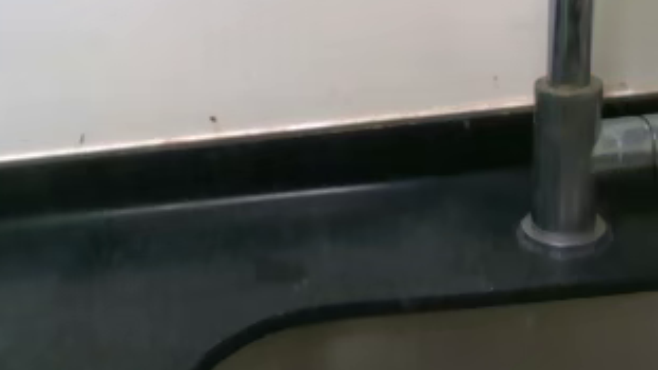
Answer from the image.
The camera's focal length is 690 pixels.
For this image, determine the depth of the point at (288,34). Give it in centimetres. 46.1 cm
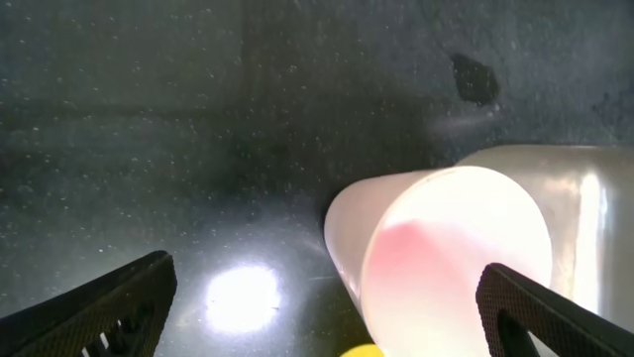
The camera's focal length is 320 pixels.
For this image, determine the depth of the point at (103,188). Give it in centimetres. 16.0 cm
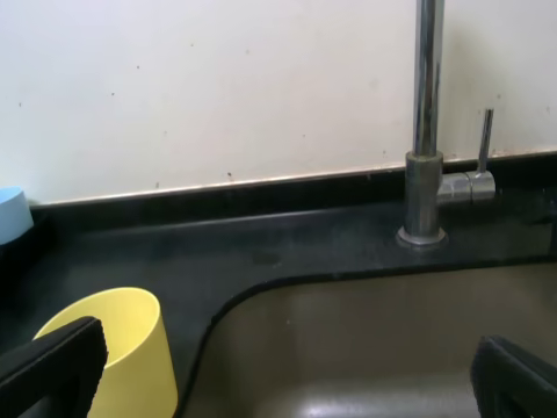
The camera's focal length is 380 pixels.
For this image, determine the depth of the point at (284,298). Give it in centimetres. 37.1 cm
